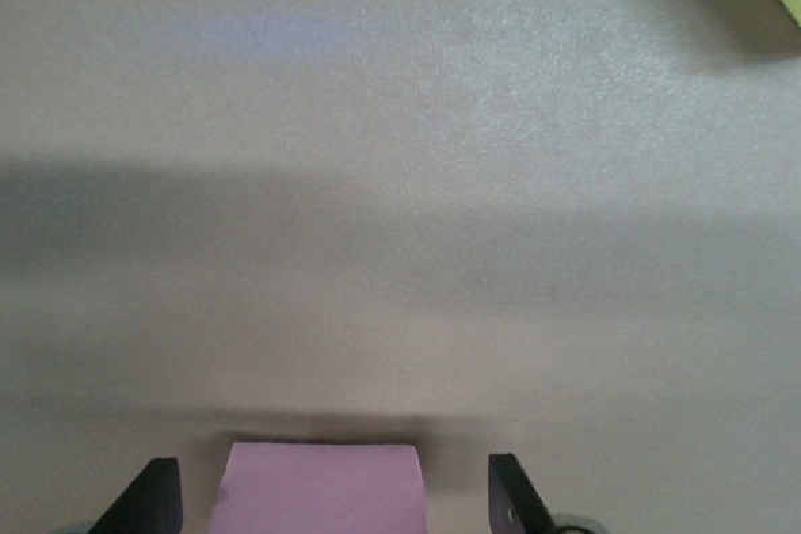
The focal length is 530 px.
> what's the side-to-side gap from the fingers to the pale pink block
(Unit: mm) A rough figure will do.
Around 5 mm left.
